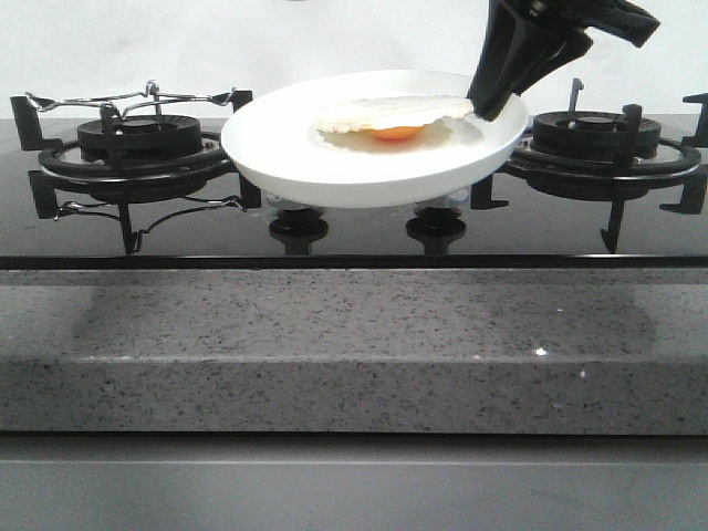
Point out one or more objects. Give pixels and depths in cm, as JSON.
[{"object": "fried egg", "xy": [389, 118], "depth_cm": 30.3}, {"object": "white round plate", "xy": [271, 131], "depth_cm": 37.8}]
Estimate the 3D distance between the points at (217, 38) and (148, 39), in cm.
9.6
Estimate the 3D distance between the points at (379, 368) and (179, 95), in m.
0.670
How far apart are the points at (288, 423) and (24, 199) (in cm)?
78.9
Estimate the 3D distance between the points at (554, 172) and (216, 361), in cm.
34.3
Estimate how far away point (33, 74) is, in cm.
77.8
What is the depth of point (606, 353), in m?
0.231
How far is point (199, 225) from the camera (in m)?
0.850
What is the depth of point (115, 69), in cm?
77.0
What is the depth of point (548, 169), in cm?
46.1
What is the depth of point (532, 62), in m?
0.328
